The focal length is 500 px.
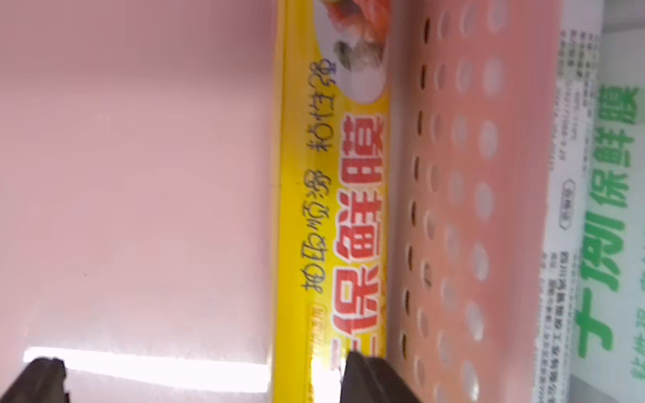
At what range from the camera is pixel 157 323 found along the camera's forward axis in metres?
0.214

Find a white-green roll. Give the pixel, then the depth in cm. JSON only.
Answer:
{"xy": [642, 131], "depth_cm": 17.8}

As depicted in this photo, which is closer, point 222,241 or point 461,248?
point 461,248

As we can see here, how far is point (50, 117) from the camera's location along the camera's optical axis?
19.0 cm

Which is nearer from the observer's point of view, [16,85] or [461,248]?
[461,248]

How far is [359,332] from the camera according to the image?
186 mm

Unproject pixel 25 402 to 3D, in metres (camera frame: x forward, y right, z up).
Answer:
(0.076, -0.046, -0.029)

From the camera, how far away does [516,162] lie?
0.137m

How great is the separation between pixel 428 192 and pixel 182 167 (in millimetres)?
93

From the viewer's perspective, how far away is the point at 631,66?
0.176 metres

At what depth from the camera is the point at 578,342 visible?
0.199 m

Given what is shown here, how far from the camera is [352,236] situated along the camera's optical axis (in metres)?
0.179

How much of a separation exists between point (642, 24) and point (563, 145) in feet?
0.142

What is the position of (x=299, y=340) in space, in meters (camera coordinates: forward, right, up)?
(0.184, -0.010, -0.043)

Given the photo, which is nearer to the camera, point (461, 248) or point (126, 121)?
point (461, 248)

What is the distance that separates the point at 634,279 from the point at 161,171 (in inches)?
6.30

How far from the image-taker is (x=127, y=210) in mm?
203

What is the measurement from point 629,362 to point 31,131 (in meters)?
0.221
